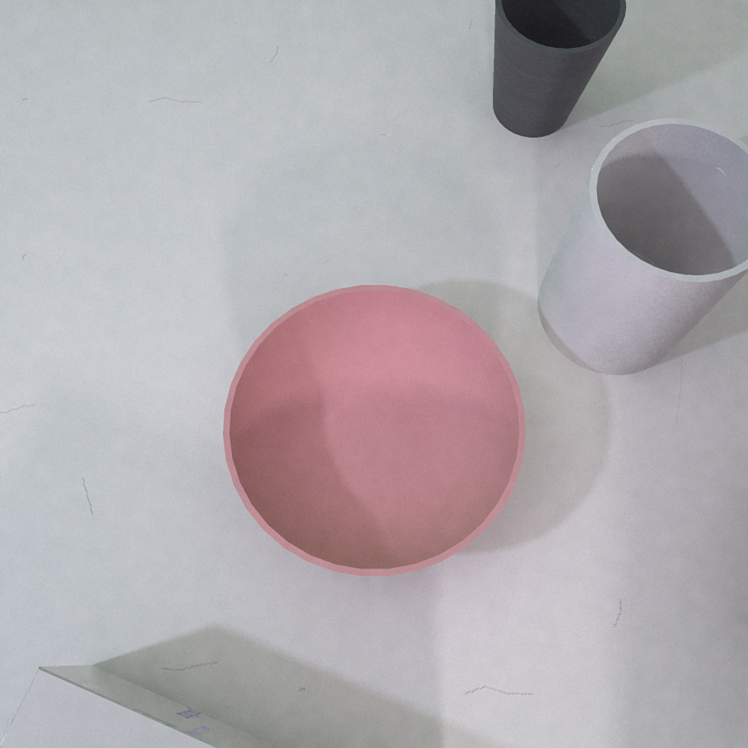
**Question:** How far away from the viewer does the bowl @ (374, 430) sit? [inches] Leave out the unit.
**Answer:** 15.9

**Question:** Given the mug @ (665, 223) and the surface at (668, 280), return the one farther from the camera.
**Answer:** mug @ (665, 223)

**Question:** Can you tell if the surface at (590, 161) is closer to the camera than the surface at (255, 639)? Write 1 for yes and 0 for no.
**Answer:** 0

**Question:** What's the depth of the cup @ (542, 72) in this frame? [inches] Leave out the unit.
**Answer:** 16.0

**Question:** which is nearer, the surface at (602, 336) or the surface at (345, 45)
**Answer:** surface at (602, 336)

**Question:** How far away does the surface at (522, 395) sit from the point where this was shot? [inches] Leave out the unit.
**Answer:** 16.3

